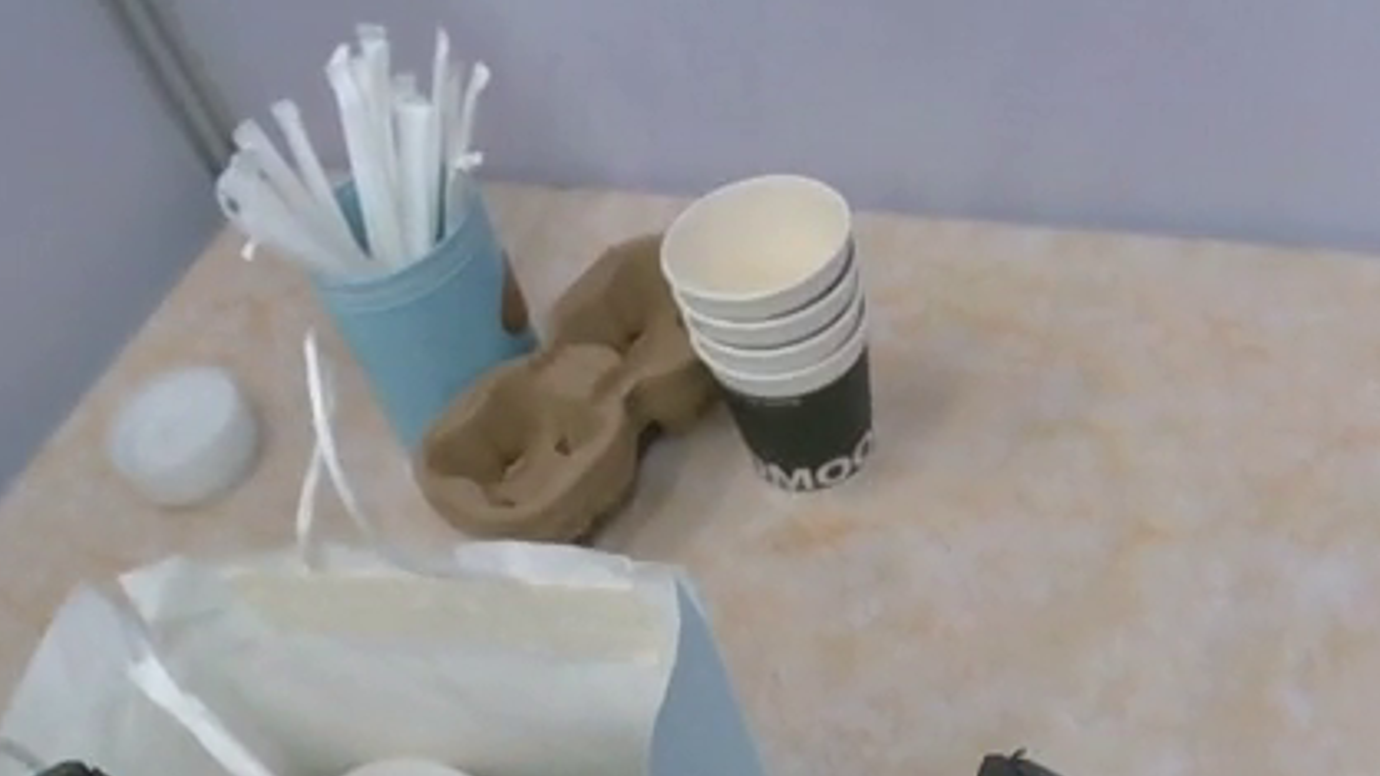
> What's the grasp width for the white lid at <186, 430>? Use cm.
Around 9.0 cm
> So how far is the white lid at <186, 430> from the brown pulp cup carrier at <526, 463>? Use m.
Around 0.240 m
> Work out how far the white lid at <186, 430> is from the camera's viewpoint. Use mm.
Around 904 mm
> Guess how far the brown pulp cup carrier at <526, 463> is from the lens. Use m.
Around 0.809 m
